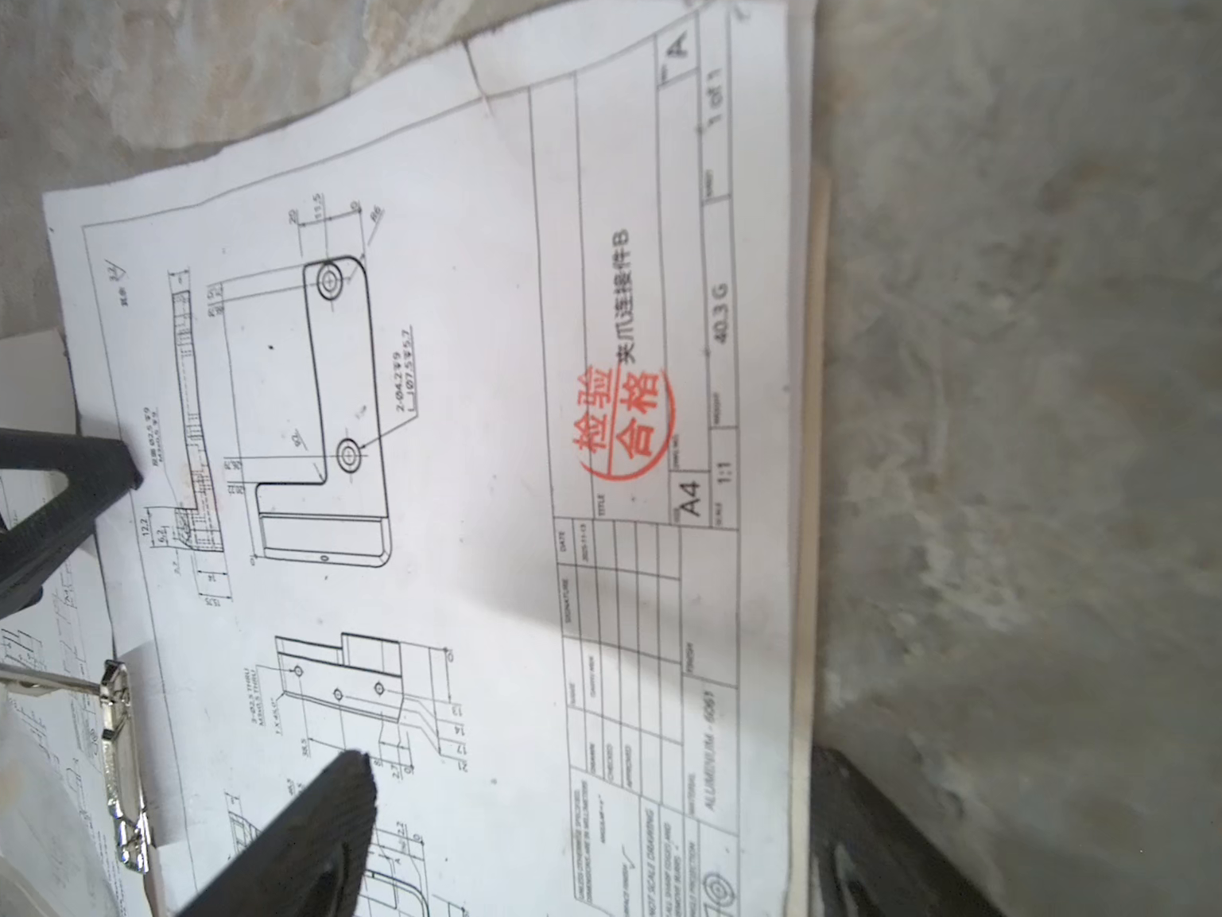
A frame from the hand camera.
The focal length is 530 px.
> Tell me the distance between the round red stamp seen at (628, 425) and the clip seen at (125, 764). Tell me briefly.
Roughly 26.8 cm.
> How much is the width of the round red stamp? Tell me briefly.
Looks like 2.0 cm.
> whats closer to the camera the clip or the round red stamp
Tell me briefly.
The round red stamp, it seems.
